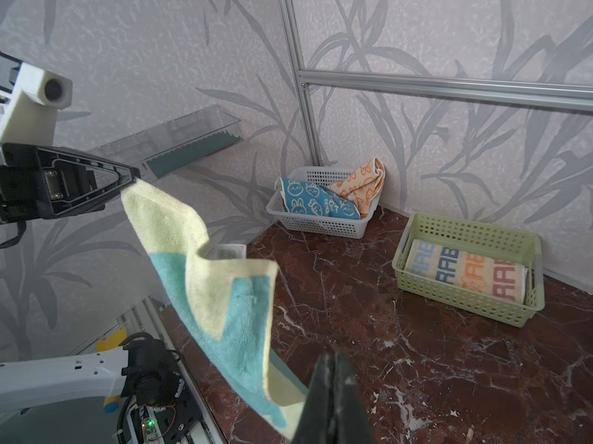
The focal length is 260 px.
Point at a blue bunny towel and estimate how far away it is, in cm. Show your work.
Location: (310, 199)
Opposite edges: (280, 193), (355, 206)
Size in pixels = sqrt((355 - 280)**2 + (206 - 193)**2) = 76 px
Actual size ~ 24.5 cm
Depth = focal length * actual size / size in pixels = 260 * 24.5 / 76 = 83.8 cm
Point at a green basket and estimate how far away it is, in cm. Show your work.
Location: (494, 241)
Opposite edges: (460, 308), (487, 223)
Size in pixels = sqrt((487 - 460)**2 + (308 - 223)**2) = 89 px
Actual size ~ 22.5 cm
Depth = focal length * actual size / size in pixels = 260 * 22.5 / 89 = 65.7 cm
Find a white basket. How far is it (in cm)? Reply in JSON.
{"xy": [322, 175], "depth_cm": 96.5}
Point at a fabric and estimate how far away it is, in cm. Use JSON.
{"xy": [489, 276], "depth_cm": 61.4}
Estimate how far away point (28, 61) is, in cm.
48.2
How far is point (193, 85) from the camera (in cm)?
68.5
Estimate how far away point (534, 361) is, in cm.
50.0
